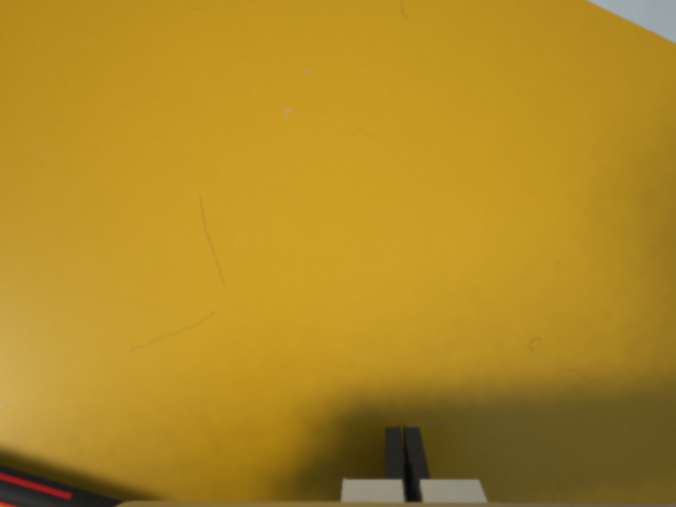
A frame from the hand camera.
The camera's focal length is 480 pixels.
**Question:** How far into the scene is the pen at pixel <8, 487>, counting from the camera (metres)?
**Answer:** Roughly 0.126 m.

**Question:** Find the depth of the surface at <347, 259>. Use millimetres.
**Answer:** Roughly 155 mm.

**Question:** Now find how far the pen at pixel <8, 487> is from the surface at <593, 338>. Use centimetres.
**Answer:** Roughly 18.4 cm.

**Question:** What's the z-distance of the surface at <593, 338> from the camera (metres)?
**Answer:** Roughly 0.164 m.

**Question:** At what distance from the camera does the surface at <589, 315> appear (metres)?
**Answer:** Roughly 0.165 m.

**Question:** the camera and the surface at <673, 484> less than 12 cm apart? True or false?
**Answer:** False.

